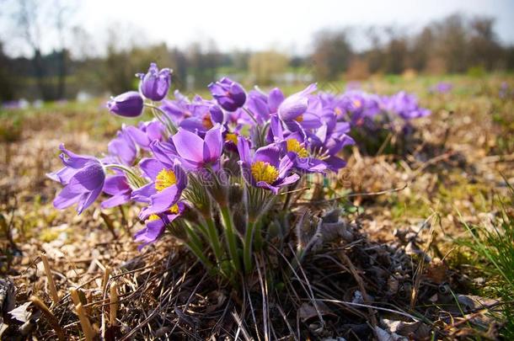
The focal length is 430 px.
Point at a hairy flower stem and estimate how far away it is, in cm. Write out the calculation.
Position in the image: (231, 237)
Endpoints: (224, 205), (239, 272)
Size in the image = sqrt((239 - 224)^2 + (272 - 205)^2) = 69 px
Actual size: about 5.6 cm
Distance from the camera = focal length * actual size / size in the image = 430 * 5.6 / 69 = 34.9 cm
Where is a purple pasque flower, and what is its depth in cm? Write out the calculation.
Position in the image: (78, 180)
Endpoints: (78, 213), (81, 155)
Size in the image = sqrt((81 - 78)^2 + (213 - 155)^2) = 58 px
Actual size: about 4.5 cm
Distance from the camera = focal length * actual size / size in the image = 430 * 4.5 / 58 = 33.4 cm
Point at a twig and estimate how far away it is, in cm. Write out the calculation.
Position in the image: (357, 194)
Endpoints: (297, 204), (408, 186)
Size in the image = sqrt((408 - 297)^2 + (204 - 186)^2) = 112 px
Actual size: about 10.5 cm
Distance from the camera = focal length * actual size / size in the image = 430 * 10.5 / 112 = 40.3 cm
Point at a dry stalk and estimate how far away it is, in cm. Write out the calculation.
Position in the image: (50, 279)
Endpoints: (43, 253), (56, 304)
Size in the image = sqrt((56 - 43)^2 + (304 - 253)^2) = 53 px
Actual size: about 4.3 cm
Distance from the camera = focal length * actual size / size in the image = 430 * 4.3 / 53 = 34.9 cm
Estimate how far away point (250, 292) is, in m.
0.38
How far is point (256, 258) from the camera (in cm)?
37.8
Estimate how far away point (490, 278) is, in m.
0.39
